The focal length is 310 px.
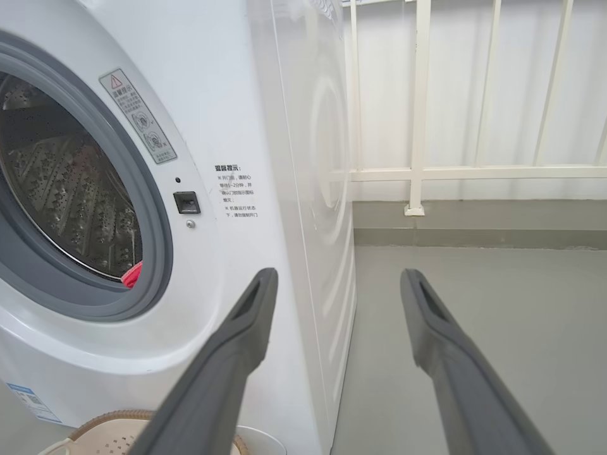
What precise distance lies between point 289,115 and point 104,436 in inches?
22.49

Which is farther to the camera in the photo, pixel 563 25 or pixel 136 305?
pixel 563 25

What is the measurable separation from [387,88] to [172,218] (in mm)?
1123

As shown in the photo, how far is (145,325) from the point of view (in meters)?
0.429

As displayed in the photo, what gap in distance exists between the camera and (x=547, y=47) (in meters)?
1.023

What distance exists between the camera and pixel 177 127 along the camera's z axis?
27.0cm

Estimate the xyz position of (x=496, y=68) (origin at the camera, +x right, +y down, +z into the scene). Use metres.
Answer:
(0.689, -0.572, 1.089)

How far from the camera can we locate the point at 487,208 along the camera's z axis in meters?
1.230

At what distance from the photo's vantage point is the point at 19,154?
0.580 meters

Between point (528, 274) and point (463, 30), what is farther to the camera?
point (463, 30)

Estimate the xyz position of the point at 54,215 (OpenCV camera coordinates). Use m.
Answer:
(-0.503, -0.024, 0.655)

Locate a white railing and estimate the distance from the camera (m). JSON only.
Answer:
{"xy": [418, 171], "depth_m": 1.176}

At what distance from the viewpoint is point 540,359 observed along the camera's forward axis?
634 mm

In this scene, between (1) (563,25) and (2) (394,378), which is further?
(1) (563,25)

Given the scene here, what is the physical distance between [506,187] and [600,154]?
33.2 centimetres

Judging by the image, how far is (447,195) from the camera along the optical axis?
4.398 ft

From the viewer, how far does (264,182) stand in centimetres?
27.2

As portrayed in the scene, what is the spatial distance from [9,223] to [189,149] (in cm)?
42.3
